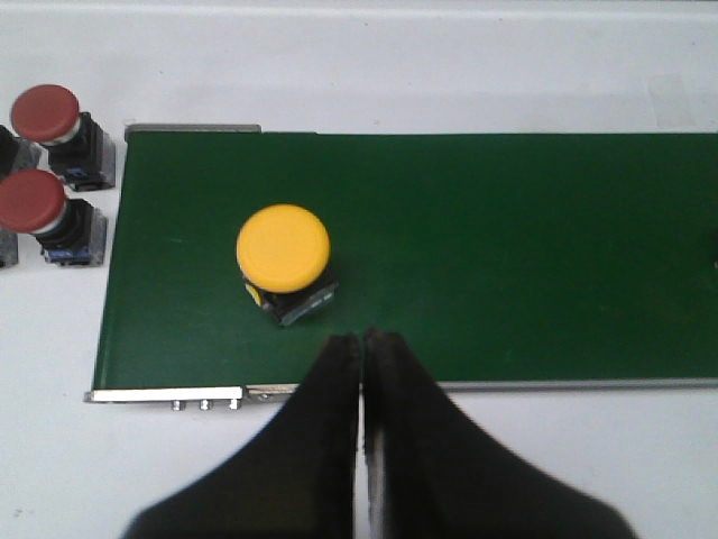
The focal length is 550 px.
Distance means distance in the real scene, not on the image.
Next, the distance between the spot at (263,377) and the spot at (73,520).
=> 15.1 cm
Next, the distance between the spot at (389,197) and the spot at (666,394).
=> 22.5 cm
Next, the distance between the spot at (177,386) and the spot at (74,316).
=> 12.3 cm
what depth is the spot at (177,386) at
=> 28.1 cm
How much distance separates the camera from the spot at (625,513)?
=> 33.7 cm
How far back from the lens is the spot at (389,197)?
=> 32.2 cm
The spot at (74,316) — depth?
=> 35.9 cm
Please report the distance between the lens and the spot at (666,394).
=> 36.3 cm
